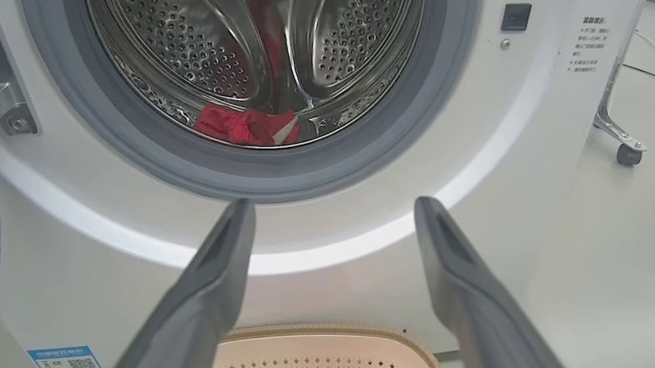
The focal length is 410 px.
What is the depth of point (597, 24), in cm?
29.6
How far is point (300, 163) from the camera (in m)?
0.36
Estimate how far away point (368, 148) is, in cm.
34.5
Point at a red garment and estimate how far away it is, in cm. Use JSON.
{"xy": [250, 127], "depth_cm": 40.6}
